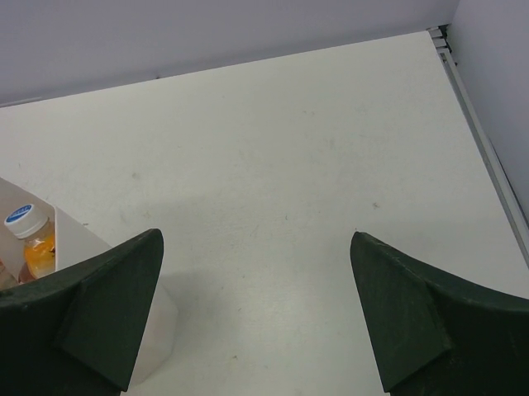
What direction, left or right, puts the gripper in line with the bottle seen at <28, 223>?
Left.

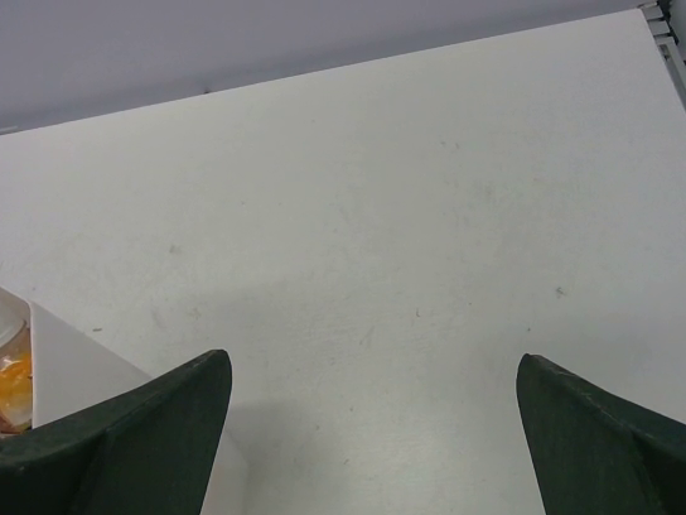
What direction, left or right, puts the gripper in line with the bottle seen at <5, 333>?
Left.

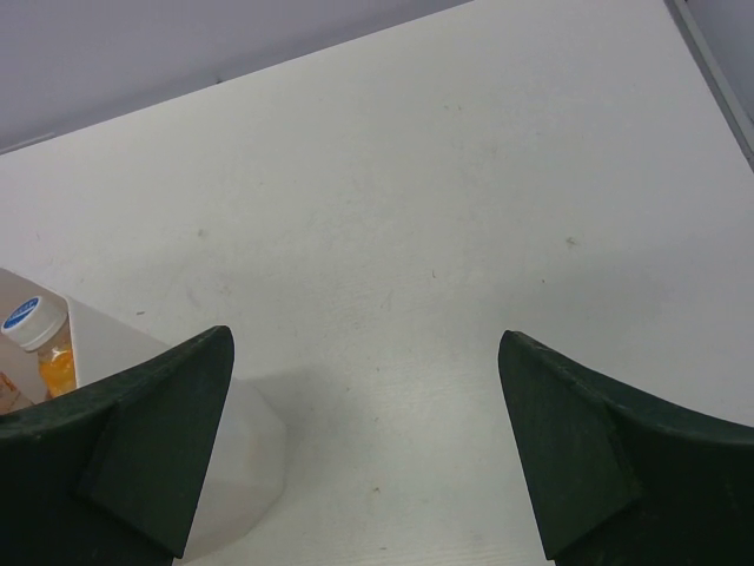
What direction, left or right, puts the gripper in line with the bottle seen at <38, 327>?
Left.

